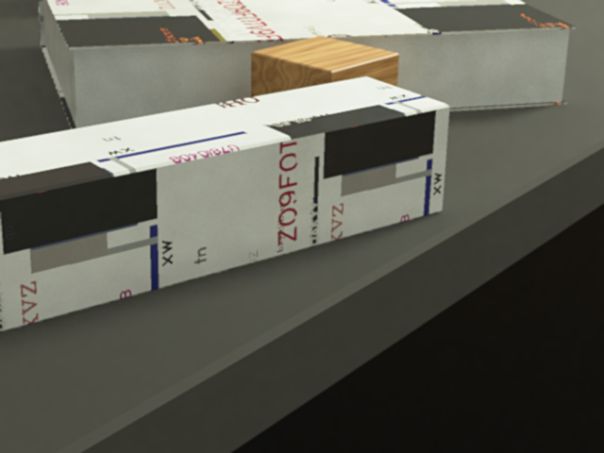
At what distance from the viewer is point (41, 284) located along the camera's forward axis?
0.32 meters

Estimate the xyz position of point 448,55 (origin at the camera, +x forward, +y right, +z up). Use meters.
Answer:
(0.511, 0.062, 0.072)

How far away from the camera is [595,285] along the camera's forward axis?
45.00 inches

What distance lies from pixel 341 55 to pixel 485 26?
0.10 metres

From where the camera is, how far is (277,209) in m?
0.36

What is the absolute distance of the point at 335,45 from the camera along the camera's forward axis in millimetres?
460

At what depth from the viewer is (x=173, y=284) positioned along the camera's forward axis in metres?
0.35

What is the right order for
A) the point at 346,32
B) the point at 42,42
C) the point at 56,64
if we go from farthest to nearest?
the point at 42,42 → the point at 56,64 → the point at 346,32

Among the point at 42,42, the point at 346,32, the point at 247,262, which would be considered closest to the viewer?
the point at 247,262

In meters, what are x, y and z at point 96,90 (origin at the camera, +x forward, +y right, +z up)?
(0.475, -0.080, 0.053)

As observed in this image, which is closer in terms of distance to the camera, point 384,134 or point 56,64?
point 384,134

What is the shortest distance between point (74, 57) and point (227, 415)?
0.20 metres

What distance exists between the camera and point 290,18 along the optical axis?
52.2cm

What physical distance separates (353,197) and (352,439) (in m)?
1.04

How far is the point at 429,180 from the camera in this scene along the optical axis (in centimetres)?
39.9

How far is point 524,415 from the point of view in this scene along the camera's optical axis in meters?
1.23

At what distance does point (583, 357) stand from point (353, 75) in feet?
2.63

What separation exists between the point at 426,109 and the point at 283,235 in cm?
6.4

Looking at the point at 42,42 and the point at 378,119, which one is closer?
the point at 378,119

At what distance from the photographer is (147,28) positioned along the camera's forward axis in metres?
0.50

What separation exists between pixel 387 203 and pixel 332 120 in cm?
3.5

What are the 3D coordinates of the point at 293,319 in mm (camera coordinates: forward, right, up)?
(331, -2, -25)

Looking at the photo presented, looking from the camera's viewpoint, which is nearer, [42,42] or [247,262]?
[247,262]
